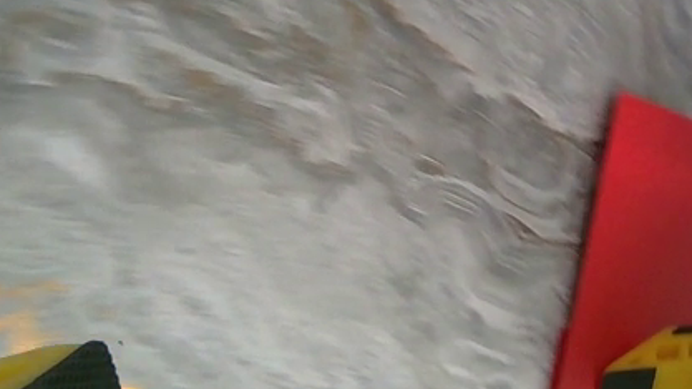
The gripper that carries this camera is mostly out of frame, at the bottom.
Question: hmm, the red sheet @ column 649, row 235... left of my hand or right?
Answer: right

Question: Would the gripper still be short of the red sheet @ column 649, row 235 after advancing 210 millimetres in the direction it points? (Y/N)
Answer: N

